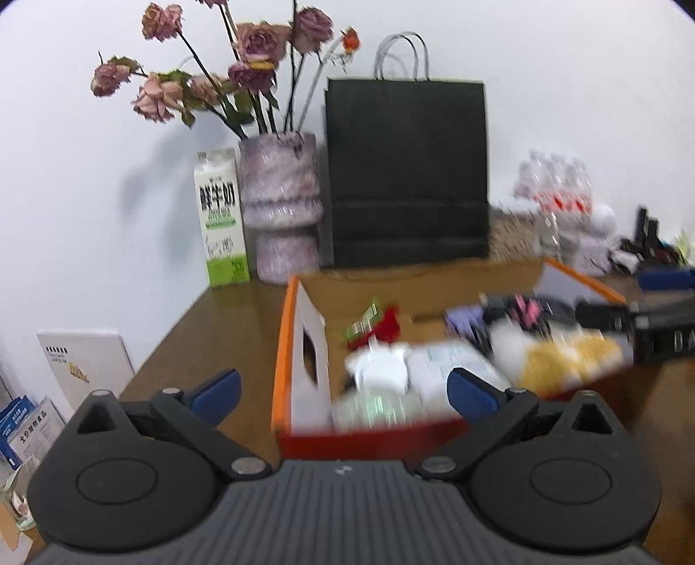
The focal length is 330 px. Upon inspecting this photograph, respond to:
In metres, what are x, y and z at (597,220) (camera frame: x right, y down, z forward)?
(0.558, -0.157, 0.546)

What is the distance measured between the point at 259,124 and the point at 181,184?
0.826 ft

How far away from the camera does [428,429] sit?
0.483ft

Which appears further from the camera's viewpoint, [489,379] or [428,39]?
[428,39]

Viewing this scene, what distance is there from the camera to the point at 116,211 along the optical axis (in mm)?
584

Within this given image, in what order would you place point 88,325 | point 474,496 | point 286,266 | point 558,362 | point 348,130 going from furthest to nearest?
point 88,325, point 286,266, point 348,130, point 558,362, point 474,496

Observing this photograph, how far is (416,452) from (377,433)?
0.089 feet

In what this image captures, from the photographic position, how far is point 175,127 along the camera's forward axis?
528mm

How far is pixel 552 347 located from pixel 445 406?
10.1 cm

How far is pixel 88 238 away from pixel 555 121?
1110 millimetres

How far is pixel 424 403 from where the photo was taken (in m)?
0.201

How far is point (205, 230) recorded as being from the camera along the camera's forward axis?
505 millimetres

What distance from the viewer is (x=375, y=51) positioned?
481mm

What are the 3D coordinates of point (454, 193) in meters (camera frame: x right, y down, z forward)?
(0.173, -0.155, 0.479)

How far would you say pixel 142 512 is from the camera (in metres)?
0.038

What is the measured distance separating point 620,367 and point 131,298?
86.9 centimetres

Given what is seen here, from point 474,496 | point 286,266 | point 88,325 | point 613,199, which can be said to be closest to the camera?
point 474,496

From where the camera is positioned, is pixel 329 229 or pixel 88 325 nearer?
pixel 329 229

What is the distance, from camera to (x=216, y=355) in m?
0.341

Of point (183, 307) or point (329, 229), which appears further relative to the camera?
point (183, 307)

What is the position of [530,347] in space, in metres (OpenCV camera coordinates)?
(0.144, 0.044, 0.220)

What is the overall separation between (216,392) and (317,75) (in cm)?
57.6

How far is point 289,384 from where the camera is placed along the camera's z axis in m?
0.187
